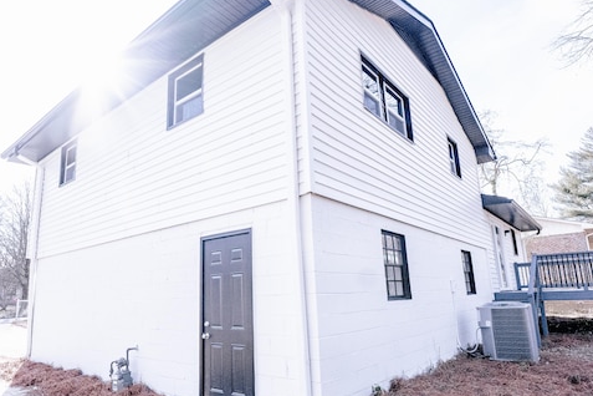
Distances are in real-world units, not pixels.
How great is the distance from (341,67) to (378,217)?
220 centimetres

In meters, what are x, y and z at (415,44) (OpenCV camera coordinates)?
(2.68, -3.48, 8.58)

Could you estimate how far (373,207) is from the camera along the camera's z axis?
16.9 feet

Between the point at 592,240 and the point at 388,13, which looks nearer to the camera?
the point at 388,13

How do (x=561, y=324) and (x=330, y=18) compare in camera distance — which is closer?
(x=330, y=18)

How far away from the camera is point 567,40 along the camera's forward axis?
35.6ft

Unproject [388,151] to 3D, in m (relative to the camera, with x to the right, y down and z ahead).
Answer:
(1.49, -0.75, 6.05)

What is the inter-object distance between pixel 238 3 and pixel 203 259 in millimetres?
3456

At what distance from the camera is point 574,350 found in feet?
25.1

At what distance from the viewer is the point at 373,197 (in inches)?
206

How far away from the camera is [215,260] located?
15.1ft

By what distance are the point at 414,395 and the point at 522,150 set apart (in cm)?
2227

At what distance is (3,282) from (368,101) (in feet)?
101

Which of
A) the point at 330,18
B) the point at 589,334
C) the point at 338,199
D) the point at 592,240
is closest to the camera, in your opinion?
the point at 338,199

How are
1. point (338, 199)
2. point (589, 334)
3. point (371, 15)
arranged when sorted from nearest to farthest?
point (338, 199) → point (371, 15) → point (589, 334)

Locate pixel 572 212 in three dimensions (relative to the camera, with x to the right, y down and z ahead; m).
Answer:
(21.48, 1.21, 29.68)

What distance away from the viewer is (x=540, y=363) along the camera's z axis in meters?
6.34

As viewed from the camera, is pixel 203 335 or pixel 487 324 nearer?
pixel 203 335

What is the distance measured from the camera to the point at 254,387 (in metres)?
3.86

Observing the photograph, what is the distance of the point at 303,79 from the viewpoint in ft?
14.0

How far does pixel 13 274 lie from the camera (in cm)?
2331

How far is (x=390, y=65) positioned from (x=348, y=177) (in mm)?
3433

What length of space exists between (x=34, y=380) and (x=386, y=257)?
6616 mm
